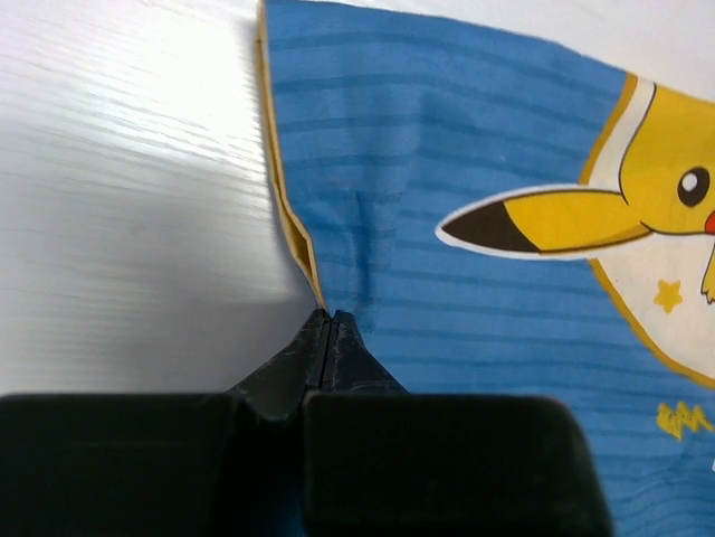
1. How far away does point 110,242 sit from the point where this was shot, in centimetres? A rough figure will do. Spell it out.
Fourteen centimetres.
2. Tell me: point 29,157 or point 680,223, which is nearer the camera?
Point 29,157.
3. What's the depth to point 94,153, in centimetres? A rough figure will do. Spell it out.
Thirteen centimetres.
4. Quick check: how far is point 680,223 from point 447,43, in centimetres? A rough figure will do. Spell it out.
Fifteen centimetres.
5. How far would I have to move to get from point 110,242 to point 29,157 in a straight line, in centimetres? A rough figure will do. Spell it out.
Three centimetres.
